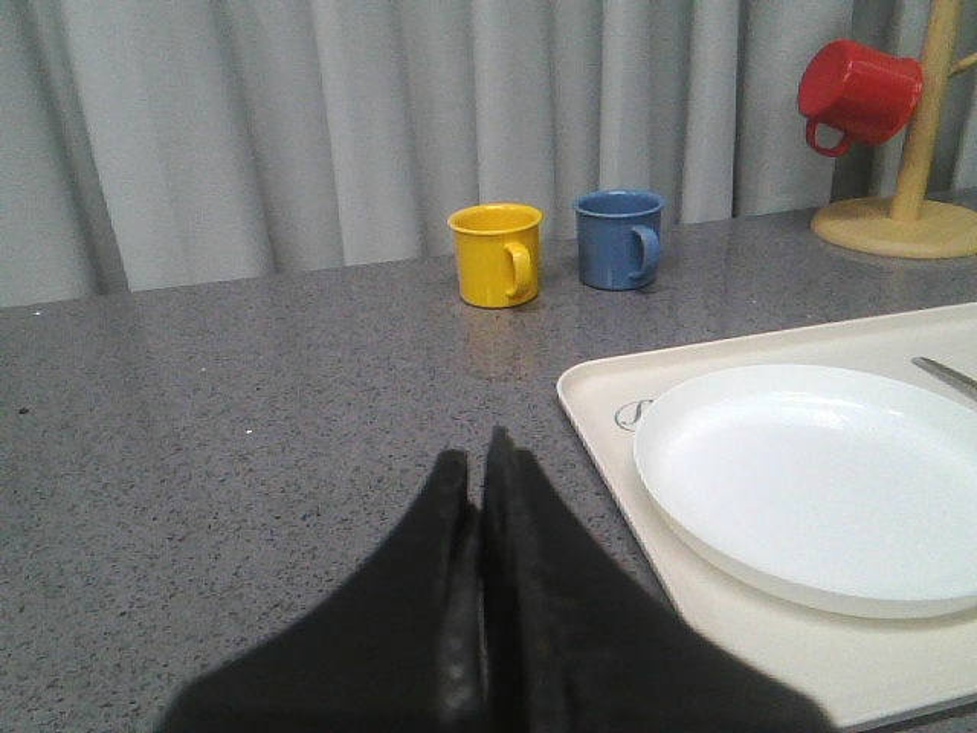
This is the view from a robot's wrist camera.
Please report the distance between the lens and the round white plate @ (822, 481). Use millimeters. approx. 381 millimeters
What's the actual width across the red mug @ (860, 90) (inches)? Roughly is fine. approx. 4 inches
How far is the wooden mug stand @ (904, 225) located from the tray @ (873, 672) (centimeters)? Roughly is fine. approx. 53 centimeters
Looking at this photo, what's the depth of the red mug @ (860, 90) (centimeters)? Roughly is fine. approx. 62 centimeters
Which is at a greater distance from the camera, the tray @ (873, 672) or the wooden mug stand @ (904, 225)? the wooden mug stand
